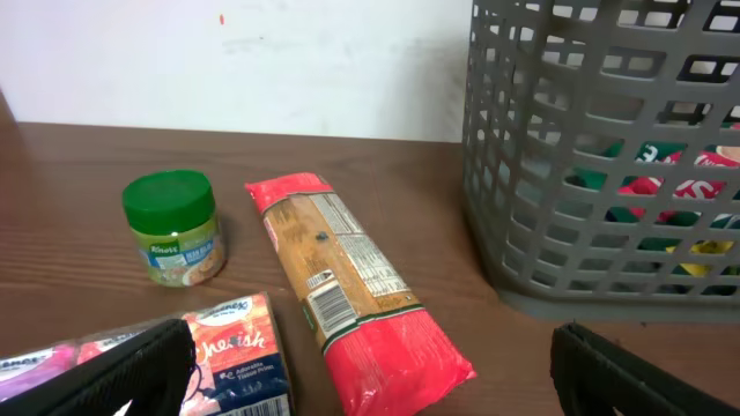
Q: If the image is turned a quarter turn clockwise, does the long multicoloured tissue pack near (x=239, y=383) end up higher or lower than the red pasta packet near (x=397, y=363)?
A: higher
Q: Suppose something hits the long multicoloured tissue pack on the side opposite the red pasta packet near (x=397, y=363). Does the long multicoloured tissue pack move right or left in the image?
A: right
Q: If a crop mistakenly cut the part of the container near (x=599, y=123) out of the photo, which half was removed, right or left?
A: right
